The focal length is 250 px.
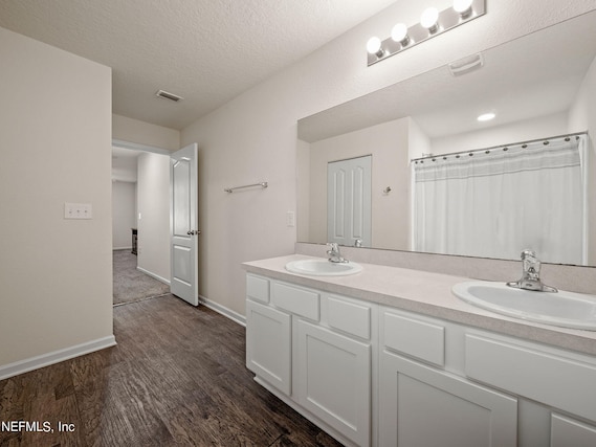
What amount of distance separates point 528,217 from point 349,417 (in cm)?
116

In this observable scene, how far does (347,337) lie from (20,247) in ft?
7.50

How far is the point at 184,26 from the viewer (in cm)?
168

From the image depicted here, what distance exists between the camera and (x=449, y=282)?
118 centimetres

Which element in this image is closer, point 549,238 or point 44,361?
point 549,238

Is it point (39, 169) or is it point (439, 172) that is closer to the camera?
point (439, 172)

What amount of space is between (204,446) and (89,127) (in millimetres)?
2379

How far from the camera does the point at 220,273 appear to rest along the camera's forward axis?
9.55 feet

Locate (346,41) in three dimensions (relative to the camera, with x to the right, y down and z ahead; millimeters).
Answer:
(323, -1233, 1721)

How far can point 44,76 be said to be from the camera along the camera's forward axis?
1847 mm

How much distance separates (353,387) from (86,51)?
2889mm

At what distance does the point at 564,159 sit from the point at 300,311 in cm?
130

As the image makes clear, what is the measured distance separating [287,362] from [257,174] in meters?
1.65

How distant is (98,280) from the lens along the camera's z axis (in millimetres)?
2096

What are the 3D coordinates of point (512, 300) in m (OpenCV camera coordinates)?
(0.85, 0.31, 1.02)

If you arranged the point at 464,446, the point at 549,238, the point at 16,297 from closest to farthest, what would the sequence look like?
the point at 464,446 → the point at 549,238 → the point at 16,297

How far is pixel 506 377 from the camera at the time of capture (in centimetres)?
75

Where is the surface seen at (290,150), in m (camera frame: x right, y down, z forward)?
(-0.06, -0.61, 2.10)

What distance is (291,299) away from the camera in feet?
4.43

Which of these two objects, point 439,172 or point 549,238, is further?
point 439,172

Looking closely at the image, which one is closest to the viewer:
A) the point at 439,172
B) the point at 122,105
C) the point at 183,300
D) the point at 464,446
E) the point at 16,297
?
the point at 464,446

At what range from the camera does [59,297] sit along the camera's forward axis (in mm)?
1907

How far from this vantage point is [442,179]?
4.38 feet
